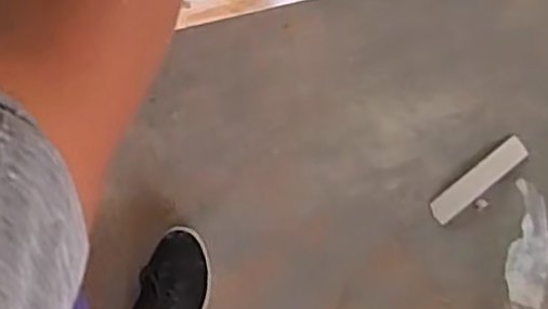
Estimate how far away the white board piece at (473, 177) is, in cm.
126.6
